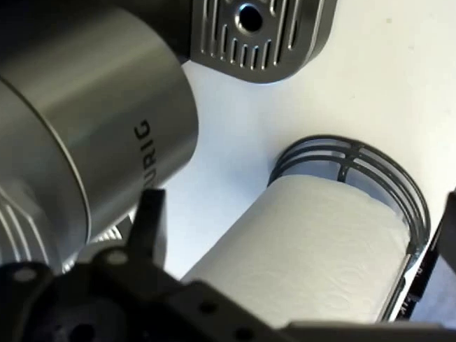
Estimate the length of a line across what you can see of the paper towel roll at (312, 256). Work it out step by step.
True span ≈ 12.8 cm
Endpoints: (240, 219), (388, 296)
Span in pixels = √((388 − 240)² + (296 − 219)²) = 167 px
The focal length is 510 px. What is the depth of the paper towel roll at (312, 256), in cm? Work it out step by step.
Distance = focal length × true span / span in pixels = 510 × 12.8 / 167 = 39.1 cm
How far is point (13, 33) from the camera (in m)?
0.248
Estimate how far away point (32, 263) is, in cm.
11.1
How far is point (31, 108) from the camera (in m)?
0.217
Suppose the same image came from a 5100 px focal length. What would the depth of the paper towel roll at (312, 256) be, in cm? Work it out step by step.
Distance = focal length × true span / span in pixels = 5100 × 12.8 / 167 = 390.9 cm
